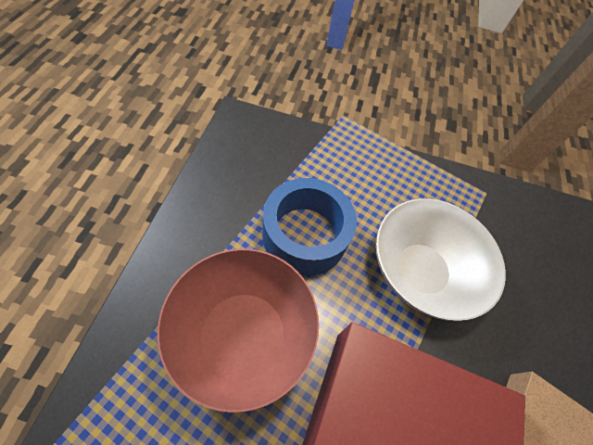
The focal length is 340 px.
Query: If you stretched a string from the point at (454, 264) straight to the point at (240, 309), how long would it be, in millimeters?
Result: 263mm
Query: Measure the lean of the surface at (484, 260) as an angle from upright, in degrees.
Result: 38°
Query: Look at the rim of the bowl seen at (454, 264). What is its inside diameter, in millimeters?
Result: 142mm
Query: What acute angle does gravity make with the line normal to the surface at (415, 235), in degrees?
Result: 34°
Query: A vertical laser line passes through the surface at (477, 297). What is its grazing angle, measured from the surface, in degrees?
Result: 41°
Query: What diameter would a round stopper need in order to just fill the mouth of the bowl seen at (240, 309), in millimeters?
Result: 137mm
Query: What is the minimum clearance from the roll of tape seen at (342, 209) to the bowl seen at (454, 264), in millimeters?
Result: 25mm
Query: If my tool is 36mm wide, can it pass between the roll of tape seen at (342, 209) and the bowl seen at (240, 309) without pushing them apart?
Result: No
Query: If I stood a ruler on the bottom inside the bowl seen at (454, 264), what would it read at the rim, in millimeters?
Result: 44mm
